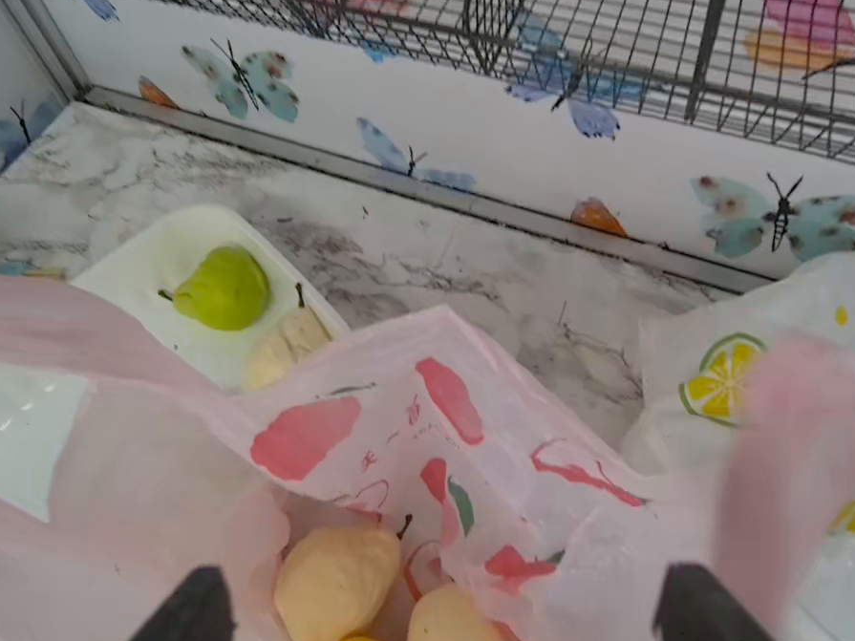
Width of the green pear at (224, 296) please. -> about 6.9 centimeters
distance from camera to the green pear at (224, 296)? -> about 54.7 centimeters
